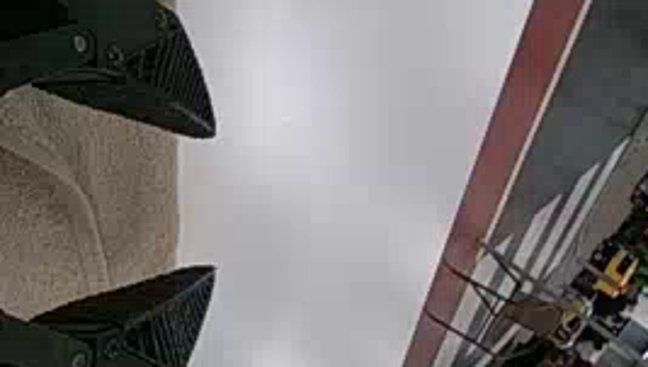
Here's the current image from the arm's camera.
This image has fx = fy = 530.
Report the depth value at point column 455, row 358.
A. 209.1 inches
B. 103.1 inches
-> A. 209.1 inches
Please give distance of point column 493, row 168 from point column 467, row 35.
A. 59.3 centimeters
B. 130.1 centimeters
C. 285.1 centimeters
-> C. 285.1 centimeters
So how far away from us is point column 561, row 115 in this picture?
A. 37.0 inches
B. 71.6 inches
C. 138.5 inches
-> C. 138.5 inches
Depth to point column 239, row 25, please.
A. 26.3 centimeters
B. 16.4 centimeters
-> A. 26.3 centimeters
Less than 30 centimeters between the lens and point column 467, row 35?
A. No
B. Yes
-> A. No
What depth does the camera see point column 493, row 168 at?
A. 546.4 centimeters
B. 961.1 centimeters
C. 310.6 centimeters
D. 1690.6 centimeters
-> C. 310.6 centimeters
